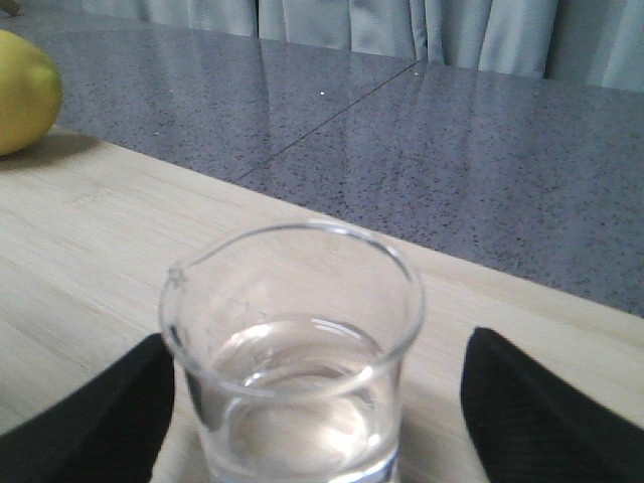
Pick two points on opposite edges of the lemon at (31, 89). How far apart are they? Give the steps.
Real size ≈ 5.1 cm
Endpoints: (31, 43), (31, 144)
Apparent size = 144 - 43 = 101 px
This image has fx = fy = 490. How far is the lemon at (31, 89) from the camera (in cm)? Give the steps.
Depth = focal length × real size / apparent size = 490 × 5.1 / 101 = 24.7 cm
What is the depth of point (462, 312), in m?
0.17
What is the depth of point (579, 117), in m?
0.37
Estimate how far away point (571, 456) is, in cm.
7.1
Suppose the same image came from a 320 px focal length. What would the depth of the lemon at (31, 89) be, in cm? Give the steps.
Depth = focal length × real size / apparent size = 320 × 5.1 / 101 = 16.2 cm
